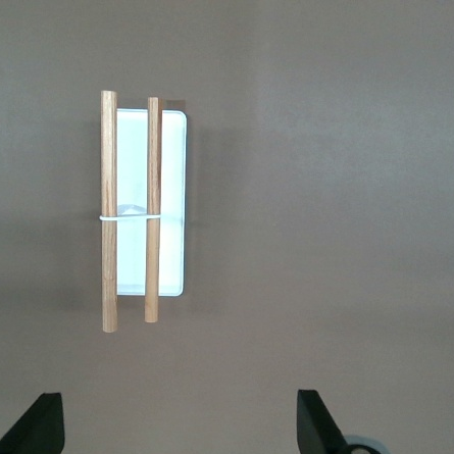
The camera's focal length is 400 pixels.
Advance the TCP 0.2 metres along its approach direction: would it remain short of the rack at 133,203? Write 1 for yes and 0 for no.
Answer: 1
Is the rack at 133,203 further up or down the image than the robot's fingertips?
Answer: up
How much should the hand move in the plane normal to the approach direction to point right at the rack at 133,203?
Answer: 8.5 centimetres left, 9.0 centimetres up
